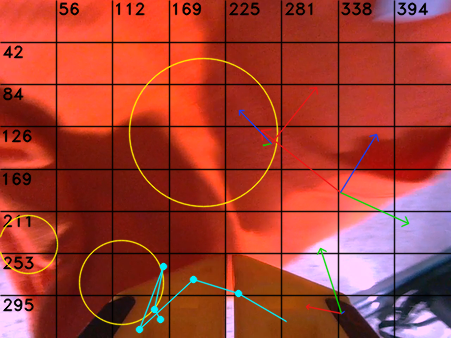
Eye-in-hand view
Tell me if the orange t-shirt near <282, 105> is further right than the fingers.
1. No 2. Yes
2. Yes

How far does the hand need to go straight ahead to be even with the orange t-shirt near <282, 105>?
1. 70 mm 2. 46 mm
2. 46 mm

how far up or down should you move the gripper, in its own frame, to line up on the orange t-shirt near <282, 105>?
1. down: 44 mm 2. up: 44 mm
2. up: 44 mm

